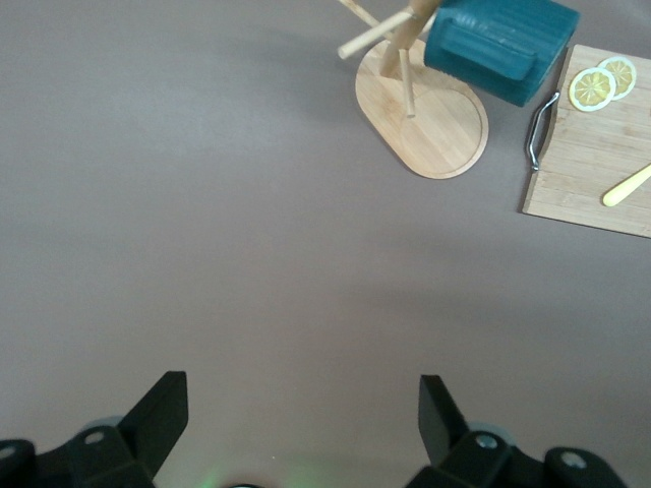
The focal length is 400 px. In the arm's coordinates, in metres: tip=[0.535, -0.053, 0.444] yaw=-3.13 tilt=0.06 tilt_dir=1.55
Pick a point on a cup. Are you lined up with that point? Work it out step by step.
Cup: pixel (499, 46)
Spot straight below the gripper: (322, 246)
Gap right in the image ~ 0.139 m
Gap up in the image ~ 0.186 m
Image right, in the arm's axes = (cos(yaw), sin(yaw)) = (cos(-3.13), sin(-3.13)) = (-1.000, -0.012)
Image up, in the arm's axes = (-sin(yaw), cos(yaw)) = (0.012, -1.000)
Move = gap right * image right + gap up * image up = 0.139 * (-1.000, -0.012) + 0.186 * (0.012, -1.000) = (-0.137, -0.188) m
Target = tip + move = (0.535, -0.053) + (-0.137, -0.188) = (0.398, -0.241) m
Distance to move = sqrt((-0.137)**2 + (-0.188)**2) = 0.233 m
Lined up (within 0.02 m)? 0.233 >= 0.02, so no
